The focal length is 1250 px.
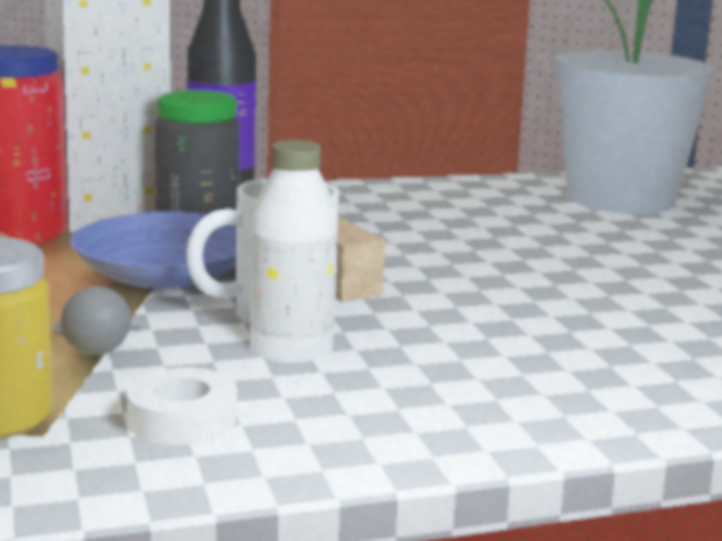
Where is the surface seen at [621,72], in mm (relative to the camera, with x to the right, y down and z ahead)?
(233, -177, 1096)

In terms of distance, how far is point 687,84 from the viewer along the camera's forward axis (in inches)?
43.15

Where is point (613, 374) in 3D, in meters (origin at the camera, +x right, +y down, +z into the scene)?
(0.161, 0.067, 0.790)

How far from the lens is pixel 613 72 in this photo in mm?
1094

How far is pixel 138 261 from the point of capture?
956 millimetres

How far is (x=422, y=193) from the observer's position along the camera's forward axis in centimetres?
118.8

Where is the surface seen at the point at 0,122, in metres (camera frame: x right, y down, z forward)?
(-0.270, -0.112, 0.949)

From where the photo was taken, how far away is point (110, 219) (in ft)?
3.19

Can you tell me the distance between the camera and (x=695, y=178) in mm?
1288

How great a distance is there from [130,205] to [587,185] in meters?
0.42

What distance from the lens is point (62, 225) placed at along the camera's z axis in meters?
1.01

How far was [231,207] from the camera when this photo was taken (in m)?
1.02

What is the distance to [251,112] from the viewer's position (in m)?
1.08
